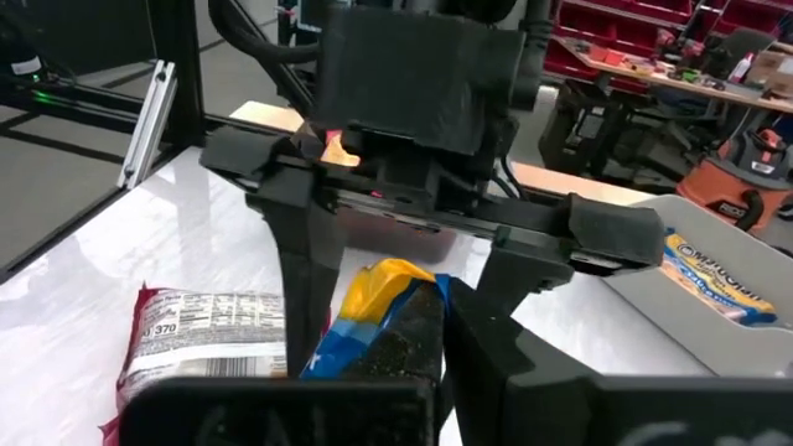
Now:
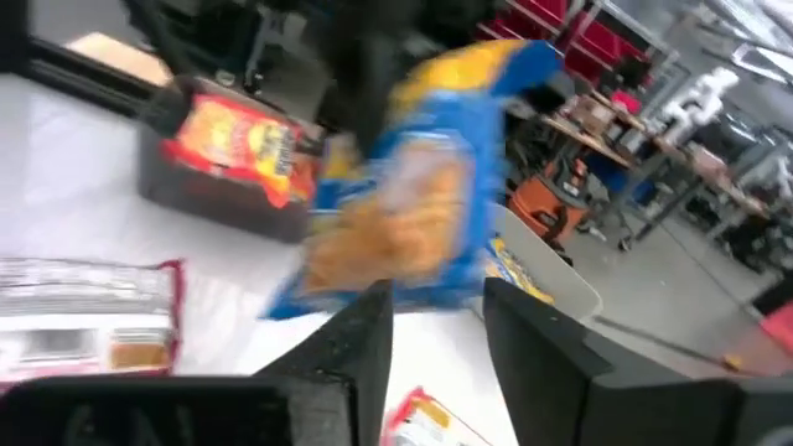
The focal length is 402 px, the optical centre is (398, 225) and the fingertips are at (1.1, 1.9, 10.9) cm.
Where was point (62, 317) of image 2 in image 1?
[230, 346]
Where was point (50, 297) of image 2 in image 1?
[219, 328]
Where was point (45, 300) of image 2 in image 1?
[216, 331]
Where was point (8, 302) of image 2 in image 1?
[189, 334]
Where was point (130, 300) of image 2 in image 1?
[282, 328]
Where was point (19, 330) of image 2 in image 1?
[198, 358]
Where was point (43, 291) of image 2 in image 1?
[215, 323]
